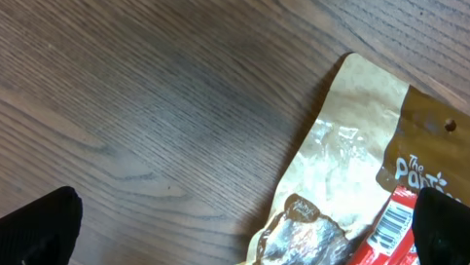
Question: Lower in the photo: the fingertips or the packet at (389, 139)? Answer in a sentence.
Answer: The fingertips are lower in the photo.

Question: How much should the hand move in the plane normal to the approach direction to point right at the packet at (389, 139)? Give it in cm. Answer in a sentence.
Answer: Move the gripper 8.8 centimeters to the right and 3.4 centimeters down.

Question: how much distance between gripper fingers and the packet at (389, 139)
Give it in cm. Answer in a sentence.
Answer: The gap from the gripper tips to the packet at (389, 139) is around 12.7 centimeters.

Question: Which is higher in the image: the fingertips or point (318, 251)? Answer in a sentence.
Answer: The fingertips are higher in the image.

